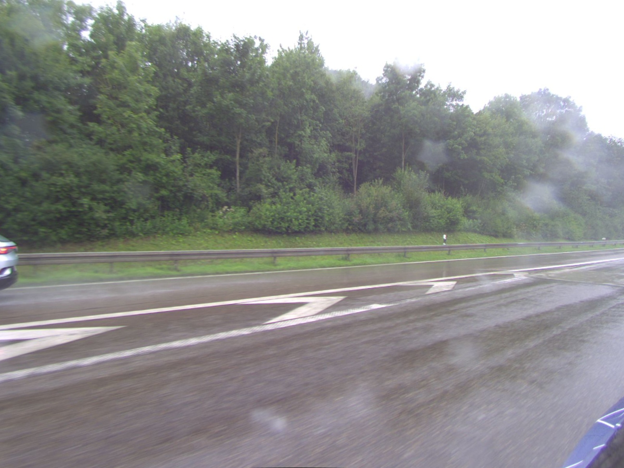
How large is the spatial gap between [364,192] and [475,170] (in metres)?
20.4

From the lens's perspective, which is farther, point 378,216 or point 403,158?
point 403,158

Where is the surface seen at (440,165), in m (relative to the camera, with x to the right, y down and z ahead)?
(13.01, -6.67, 39.59)

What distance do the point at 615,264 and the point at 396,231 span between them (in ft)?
39.3

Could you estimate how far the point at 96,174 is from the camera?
1568cm

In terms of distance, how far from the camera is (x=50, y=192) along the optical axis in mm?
14547

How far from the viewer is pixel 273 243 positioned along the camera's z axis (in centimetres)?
2038

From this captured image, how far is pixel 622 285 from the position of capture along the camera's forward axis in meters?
11.1

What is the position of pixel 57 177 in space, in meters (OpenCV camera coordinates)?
(-9.95, -2.12, 14.74)

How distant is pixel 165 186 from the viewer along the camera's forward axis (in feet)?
59.6

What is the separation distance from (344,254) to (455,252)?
8.88 metres

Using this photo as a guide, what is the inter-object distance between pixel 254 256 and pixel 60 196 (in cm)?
792

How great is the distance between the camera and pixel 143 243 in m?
16.8

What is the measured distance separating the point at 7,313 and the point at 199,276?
467 centimetres

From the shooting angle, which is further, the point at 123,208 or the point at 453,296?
the point at 123,208

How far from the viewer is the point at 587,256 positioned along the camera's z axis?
23851 mm

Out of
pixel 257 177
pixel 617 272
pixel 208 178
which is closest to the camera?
pixel 617 272

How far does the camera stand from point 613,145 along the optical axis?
7895 centimetres

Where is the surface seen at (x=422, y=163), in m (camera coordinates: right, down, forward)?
(11.57, -7.06, 40.89)

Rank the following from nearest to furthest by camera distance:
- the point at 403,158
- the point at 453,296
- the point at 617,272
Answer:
the point at 453,296, the point at 617,272, the point at 403,158

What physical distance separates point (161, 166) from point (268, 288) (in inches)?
425

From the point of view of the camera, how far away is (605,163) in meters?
78.6
